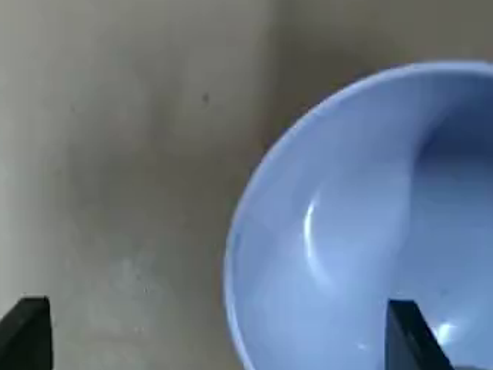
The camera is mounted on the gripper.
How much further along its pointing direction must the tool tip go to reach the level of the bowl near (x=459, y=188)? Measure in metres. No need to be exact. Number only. 0.06
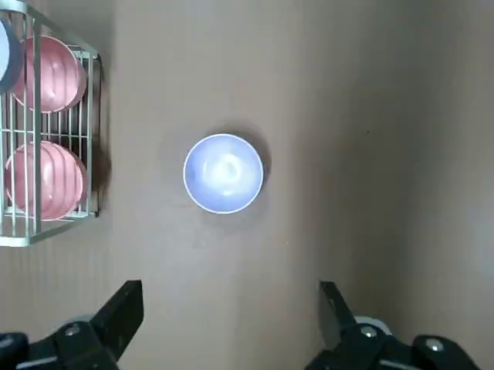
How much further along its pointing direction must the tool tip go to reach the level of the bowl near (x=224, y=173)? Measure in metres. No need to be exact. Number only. 0.40
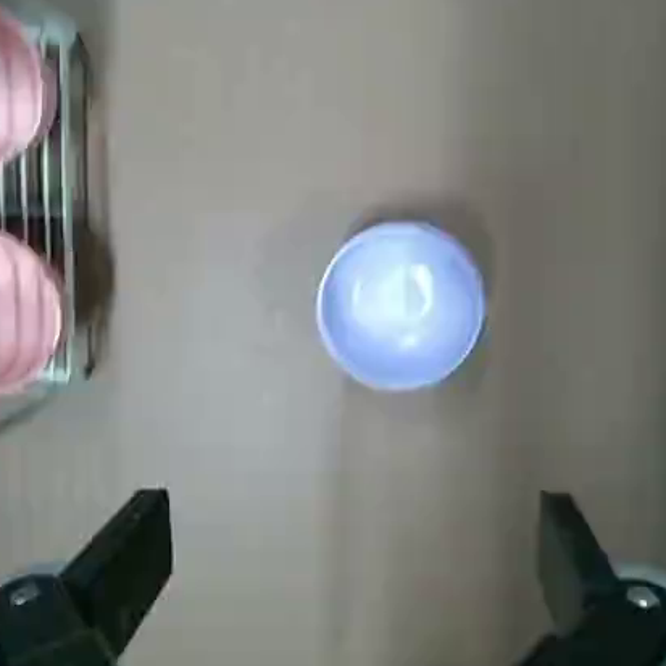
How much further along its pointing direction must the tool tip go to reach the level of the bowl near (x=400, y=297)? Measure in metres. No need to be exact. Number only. 0.39
